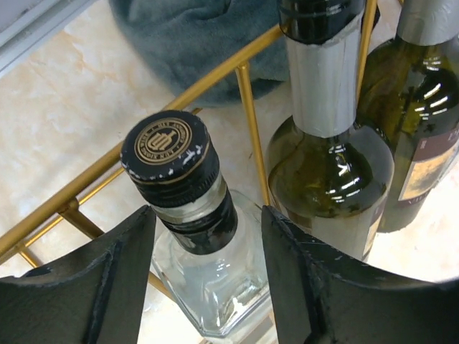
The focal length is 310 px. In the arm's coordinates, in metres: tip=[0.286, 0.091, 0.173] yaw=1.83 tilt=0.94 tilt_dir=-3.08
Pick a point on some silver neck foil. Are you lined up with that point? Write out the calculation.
Silver neck foil: at (323, 64)
Where the gripper would land if lowered vertically: (206, 212)
Error right in the image ≈ 0.032 m
Error up in the image ≈ 0.058 m
Image right, in the arm's axes = (cos(yaw), sin(yaw)) = (cos(1.83), sin(1.83)) = (-0.256, 0.967)
Image up, in the arm's axes = (-sin(yaw), cos(yaw)) = (-0.967, -0.256)
Move = error right × image right + error up × image up = 0.032 × (-0.256, 0.967) + 0.058 × (-0.967, -0.256) = (-0.064, 0.016) m
Target = tip + move = (0.286, 0.091) + (-0.064, 0.016) = (0.222, 0.107) m
Length of the move = √((-0.064)² + 0.016²) = 0.066 m
Lined up (within 0.02 m)? 0.066 ≥ 0.02, so no
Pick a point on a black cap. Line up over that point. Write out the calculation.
Black cap: at (171, 165)
Where the gripper would land if lowered vertically: (206, 212)
Error right in the image ≈ -0.027 m
Error up in the image ≈ 0.019 m
Image right, in the arm's axes = (cos(yaw), sin(yaw)) = (cos(1.83), sin(1.83)) = (-0.256, 0.967)
Image up, in the arm's axes = (-sin(yaw), cos(yaw)) = (-0.967, -0.256)
Move = error right × image right + error up × image up = -0.027 × (-0.256, 0.967) + 0.019 × (-0.967, -0.256) = (-0.011, -0.031) m
Target = tip + move = (0.286, 0.091) + (-0.011, -0.031) = (0.275, 0.060) m
Length of the move = √((-0.011)² + (-0.031)²) = 0.033 m
Already lined up (within 0.02 m)? 0.033 ≥ 0.02, so no
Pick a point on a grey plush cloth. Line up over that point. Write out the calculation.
Grey plush cloth: at (185, 34)
Where the gripper would land if lowered vertically: (206, 212)
Error right in the image ≈ 0.009 m (as if seen from straight overhead; perspective puts the point's pixel left of the landing spot)
Error up in the image ≈ 0.137 m
Image right, in the arm's axes = (cos(yaw), sin(yaw)) = (cos(1.83), sin(1.83)) = (-0.256, 0.967)
Image up, in the arm's axes = (-sin(yaw), cos(yaw)) = (-0.967, -0.256)
Move = error right × image right + error up × image up = 0.009 × (-0.256, 0.967) + 0.137 × (-0.967, -0.256) = (-0.135, -0.026) m
Target = tip + move = (0.286, 0.091) + (-0.135, -0.026) = (0.151, 0.065) m
Length of the move = √((-0.135)² + (-0.026)²) = 0.137 m
Already lined up (within 0.02 m)? 0.137 ≥ 0.02, so no
